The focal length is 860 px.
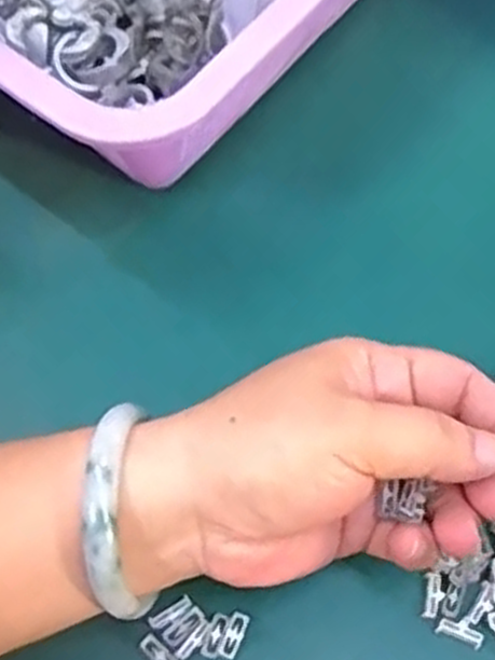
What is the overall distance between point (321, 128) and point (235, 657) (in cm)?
23.5

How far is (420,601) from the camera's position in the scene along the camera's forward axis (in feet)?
1.003

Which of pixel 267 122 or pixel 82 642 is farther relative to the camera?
pixel 267 122

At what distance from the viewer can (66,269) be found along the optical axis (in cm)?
37.3

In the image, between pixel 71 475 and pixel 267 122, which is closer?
pixel 71 475

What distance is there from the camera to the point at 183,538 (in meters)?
0.255

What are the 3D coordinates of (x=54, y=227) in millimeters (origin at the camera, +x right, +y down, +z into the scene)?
(-83, -42, 382)

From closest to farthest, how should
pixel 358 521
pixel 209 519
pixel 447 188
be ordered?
pixel 209 519 < pixel 358 521 < pixel 447 188

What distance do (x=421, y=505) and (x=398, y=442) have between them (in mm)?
40

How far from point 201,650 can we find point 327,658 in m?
0.047

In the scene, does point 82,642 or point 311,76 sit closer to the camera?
point 82,642

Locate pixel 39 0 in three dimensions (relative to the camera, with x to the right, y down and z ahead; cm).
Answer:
(-8.7, -13.6, 39.0)

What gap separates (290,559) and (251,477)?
0.130 ft

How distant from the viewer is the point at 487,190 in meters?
0.388

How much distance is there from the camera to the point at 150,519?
0.825 feet

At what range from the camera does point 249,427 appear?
0.814 ft

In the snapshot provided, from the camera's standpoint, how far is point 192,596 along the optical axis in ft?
1.004

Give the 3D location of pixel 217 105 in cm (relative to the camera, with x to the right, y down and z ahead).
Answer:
(-1.0, -7.5, 31.0)

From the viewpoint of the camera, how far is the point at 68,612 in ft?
0.885

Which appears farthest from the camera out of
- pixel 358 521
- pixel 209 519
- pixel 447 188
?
pixel 447 188

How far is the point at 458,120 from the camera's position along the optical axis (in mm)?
405

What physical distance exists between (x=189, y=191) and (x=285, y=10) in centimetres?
9.2

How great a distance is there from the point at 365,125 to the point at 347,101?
0.048ft
